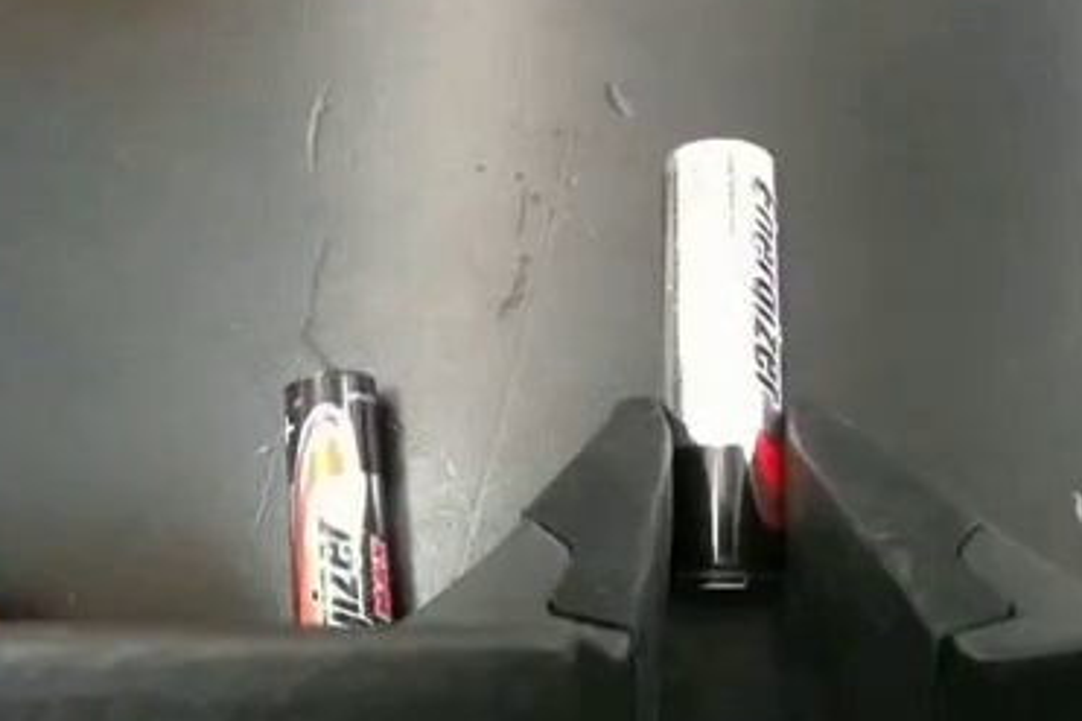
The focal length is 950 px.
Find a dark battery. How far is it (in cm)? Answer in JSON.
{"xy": [339, 503], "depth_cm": 9.6}
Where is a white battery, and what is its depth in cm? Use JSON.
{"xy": [721, 337], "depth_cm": 10.2}
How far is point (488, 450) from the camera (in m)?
0.104
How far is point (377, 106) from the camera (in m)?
0.127
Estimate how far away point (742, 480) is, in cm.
9.5
